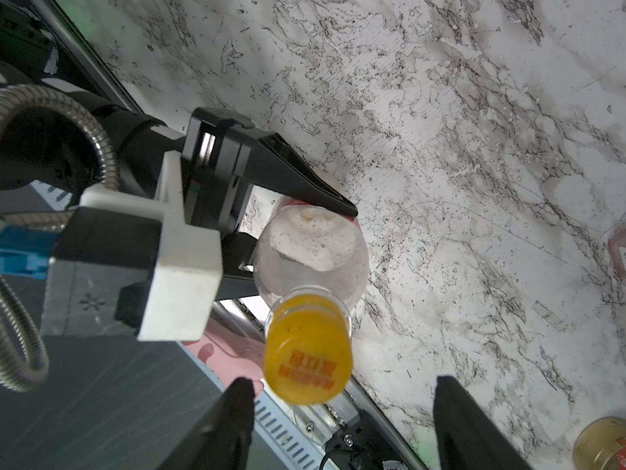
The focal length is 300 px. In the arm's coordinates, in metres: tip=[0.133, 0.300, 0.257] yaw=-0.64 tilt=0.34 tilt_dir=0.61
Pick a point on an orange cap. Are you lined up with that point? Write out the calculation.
Orange cap: at (308, 367)
Where the gripper would land: (350, 397)
Error right in the image ≈ -0.013 m
Error up in the image ≈ 0.010 m
Image right, in the arm's axes = (cos(yaw), sin(yaw)) = (cos(-0.64), sin(-0.64)) = (0.802, -0.597)
Image up, in the arm's axes = (-sin(yaw), cos(yaw)) = (0.597, 0.802)
Move = error right × image right + error up × image up = -0.013 × (0.802, -0.597) + 0.010 × (0.597, 0.802) = (-0.004, 0.016) m
Goal = tip + move = (0.133, 0.300) + (-0.004, 0.016) = (0.129, 0.316) m
Length of the move = √((-0.004)² + 0.016²) = 0.016 m
Lined up (within 0.02 m)? 0.016 < 0.02, so yes
